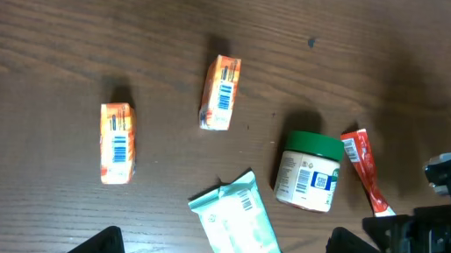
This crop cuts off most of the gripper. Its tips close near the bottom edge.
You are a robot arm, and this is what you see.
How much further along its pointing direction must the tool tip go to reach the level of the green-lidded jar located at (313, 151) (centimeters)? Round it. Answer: 20 centimeters
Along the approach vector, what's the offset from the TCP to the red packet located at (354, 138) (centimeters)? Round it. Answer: 27 centimeters
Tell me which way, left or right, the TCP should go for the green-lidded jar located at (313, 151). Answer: right
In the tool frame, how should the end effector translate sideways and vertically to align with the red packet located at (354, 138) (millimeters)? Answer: 176 millimeters to the right; 91 millimeters down
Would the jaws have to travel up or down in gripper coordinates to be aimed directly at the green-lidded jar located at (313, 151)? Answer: down
